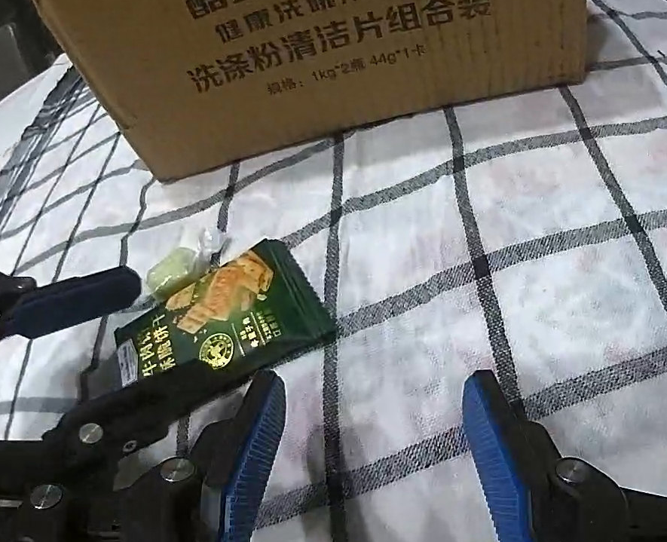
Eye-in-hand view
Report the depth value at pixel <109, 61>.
about 18.0 centimetres
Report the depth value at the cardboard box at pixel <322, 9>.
about 16.8 centimetres
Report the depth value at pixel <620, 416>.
about 11.4 centimetres
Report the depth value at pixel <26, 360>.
about 21.4 centimetres
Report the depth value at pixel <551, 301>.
about 14.2 centimetres
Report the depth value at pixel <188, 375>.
about 14.1 centimetres
